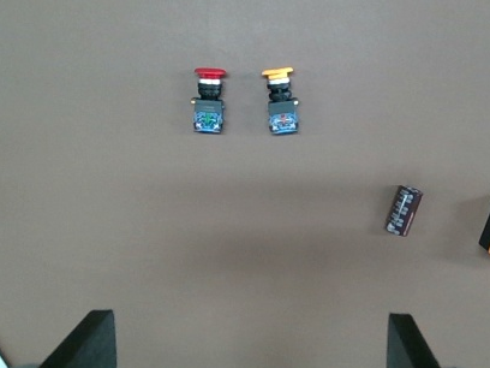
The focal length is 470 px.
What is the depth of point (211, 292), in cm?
63.7
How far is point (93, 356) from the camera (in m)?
0.13
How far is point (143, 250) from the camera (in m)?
0.62
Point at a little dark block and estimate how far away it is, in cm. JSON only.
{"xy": [407, 199], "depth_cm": 59.7}
